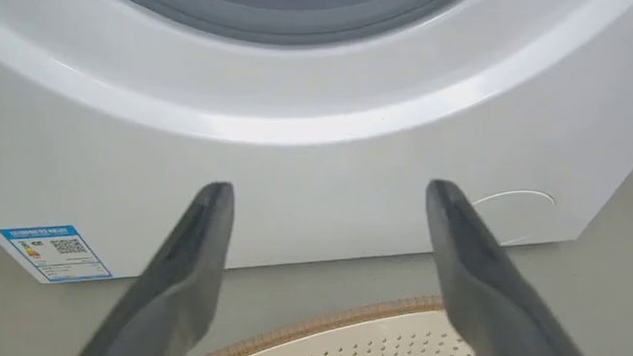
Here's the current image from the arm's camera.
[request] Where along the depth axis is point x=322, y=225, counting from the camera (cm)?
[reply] around 48.7 centimeters
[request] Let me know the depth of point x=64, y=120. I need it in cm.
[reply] around 35.2 centimeters
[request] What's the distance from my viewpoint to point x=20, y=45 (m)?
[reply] around 0.316 meters
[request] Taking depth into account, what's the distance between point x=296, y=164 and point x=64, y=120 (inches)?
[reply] around 6.8 inches
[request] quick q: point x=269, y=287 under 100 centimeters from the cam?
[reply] yes
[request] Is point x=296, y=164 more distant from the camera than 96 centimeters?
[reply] no
